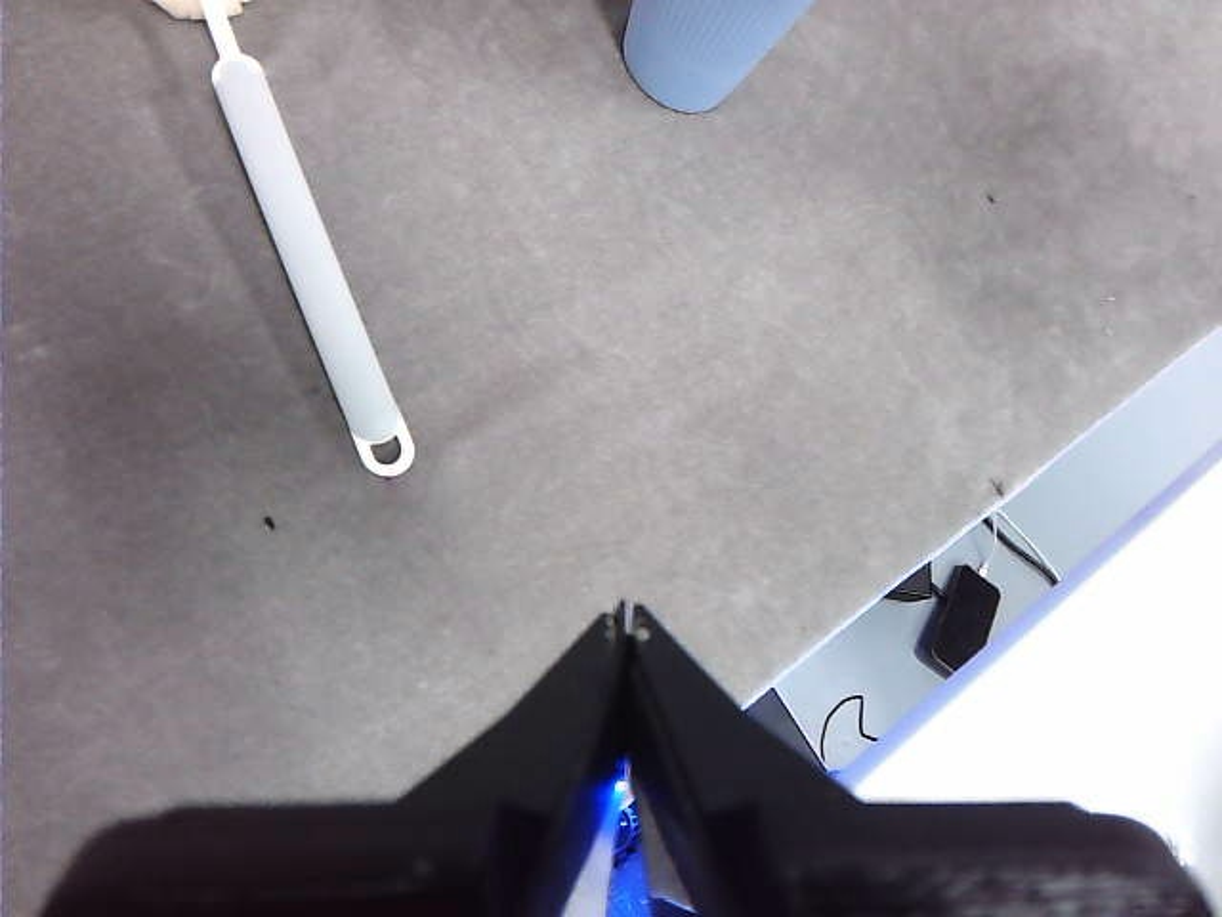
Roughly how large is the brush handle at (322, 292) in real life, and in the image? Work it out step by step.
True size ≈ 17.1 cm
Edge pixels: (228, 56), (396, 474)
Size in the image = sqrt((396 - 228)^2 + (474 - 56)^2) = 450 px
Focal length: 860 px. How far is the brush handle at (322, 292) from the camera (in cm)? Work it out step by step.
Depth = focal length * true size / size in the image = 860 * 17.1 / 450 = 32.7 cm
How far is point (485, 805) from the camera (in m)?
0.059
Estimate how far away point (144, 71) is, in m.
0.339
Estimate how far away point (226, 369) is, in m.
0.314
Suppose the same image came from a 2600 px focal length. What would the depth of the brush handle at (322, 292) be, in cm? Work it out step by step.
Depth = focal length * true size / size in the image = 2600 * 17.1 / 450 = 98.8 cm
